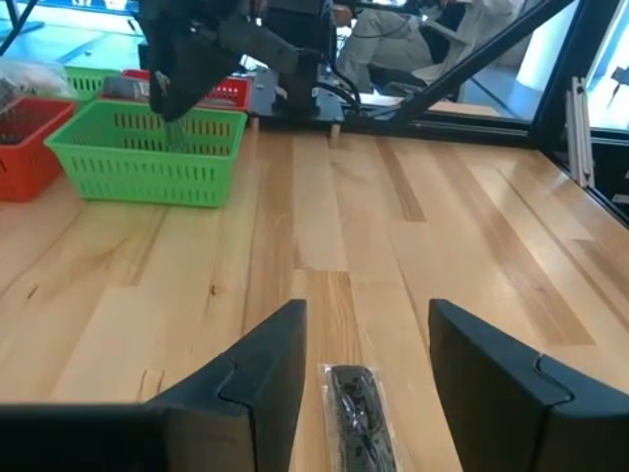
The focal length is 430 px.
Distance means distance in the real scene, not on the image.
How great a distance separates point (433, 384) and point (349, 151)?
34.3cm

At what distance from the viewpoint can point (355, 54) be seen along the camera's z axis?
193.0cm

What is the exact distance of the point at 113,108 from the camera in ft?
1.437

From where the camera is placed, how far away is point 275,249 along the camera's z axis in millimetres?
356

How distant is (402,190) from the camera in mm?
464

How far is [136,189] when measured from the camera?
380 millimetres

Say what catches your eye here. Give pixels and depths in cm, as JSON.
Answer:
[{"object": "dark tube", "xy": [357, 401], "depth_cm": 24.4}, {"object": "bench", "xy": [464, 209], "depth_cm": 44.4}]

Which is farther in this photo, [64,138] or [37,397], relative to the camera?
[64,138]

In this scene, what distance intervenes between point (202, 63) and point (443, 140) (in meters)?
0.375

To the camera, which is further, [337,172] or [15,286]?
[337,172]

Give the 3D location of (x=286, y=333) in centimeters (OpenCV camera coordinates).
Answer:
(-0.5, 1.9, 8.3)

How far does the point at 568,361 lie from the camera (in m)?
0.282

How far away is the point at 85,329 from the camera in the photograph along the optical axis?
0.271 m

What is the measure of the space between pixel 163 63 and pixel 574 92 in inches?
20.01

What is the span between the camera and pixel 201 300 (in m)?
0.300

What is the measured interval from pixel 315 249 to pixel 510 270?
0.172 metres

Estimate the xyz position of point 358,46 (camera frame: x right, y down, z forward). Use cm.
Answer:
(20.0, -85.6, 191.2)
